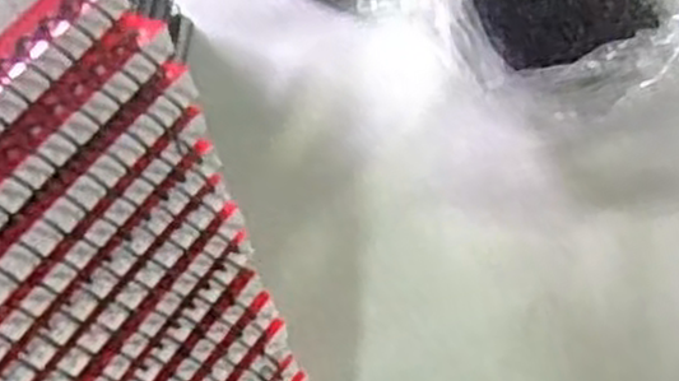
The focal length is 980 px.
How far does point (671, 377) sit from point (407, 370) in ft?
0.394

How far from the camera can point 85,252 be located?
0.700 ft

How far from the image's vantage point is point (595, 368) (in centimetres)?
43.1

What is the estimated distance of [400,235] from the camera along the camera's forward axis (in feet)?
1.666

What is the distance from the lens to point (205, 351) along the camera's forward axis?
0.260 m

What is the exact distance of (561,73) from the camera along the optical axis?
1.626 feet

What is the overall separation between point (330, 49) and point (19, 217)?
15.98 inches

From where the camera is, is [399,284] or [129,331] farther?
[399,284]

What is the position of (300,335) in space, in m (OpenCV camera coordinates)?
(-0.018, 0.069, 0.479)

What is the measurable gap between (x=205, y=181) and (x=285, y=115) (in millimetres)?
329

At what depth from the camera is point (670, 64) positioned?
474mm

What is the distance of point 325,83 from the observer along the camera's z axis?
574mm

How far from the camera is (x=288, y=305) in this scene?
49.2 cm

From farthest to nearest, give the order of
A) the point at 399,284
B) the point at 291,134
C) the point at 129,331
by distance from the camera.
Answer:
1. the point at 291,134
2. the point at 399,284
3. the point at 129,331

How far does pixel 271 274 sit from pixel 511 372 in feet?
0.448

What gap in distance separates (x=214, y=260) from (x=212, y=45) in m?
0.381

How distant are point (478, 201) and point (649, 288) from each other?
0.335 feet

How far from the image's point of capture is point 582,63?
0.492 meters

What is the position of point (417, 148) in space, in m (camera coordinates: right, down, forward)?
(0.043, -0.023, 0.539)

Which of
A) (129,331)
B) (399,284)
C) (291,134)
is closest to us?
(129,331)

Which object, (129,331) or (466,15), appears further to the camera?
(466,15)

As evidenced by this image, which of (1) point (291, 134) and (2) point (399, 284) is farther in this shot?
(1) point (291, 134)

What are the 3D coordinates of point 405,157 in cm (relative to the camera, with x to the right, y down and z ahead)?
(3.7, -1.8, 53.6)
